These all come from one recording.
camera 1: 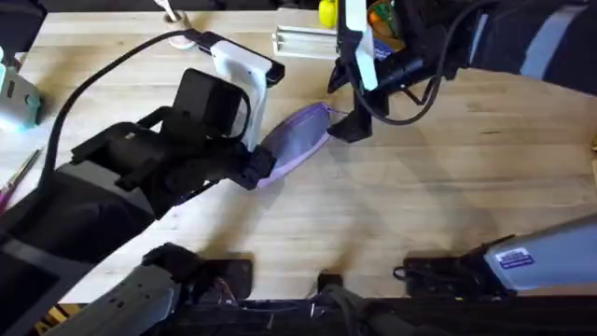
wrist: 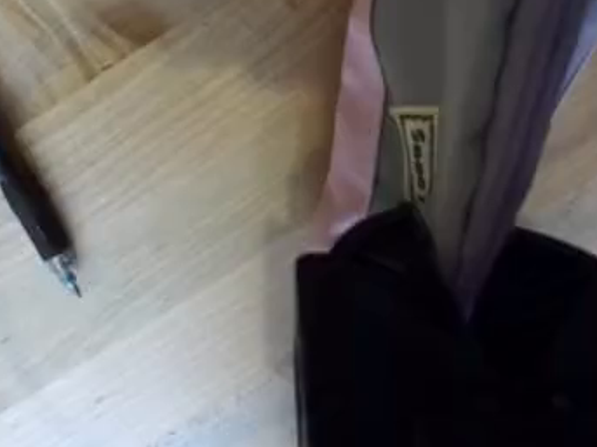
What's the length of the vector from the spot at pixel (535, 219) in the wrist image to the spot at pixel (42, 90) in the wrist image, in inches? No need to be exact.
8
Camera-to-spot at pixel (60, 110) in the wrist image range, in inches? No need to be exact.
9
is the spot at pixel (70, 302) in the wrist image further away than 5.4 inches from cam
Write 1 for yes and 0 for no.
1
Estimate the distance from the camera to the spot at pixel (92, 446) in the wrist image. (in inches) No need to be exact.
11
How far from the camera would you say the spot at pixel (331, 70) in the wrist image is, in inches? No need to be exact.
10
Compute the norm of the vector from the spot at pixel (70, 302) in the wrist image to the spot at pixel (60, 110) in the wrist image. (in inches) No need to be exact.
3
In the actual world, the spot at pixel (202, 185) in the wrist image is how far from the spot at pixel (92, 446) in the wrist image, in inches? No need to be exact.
5
